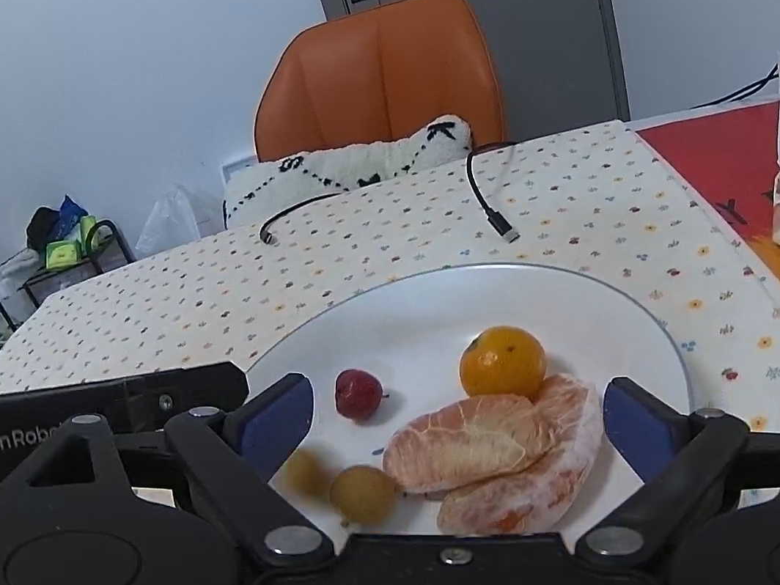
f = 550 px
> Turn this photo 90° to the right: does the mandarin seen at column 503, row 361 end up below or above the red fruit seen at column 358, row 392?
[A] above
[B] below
[B]
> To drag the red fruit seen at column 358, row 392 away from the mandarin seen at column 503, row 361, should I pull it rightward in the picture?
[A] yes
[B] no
[B]
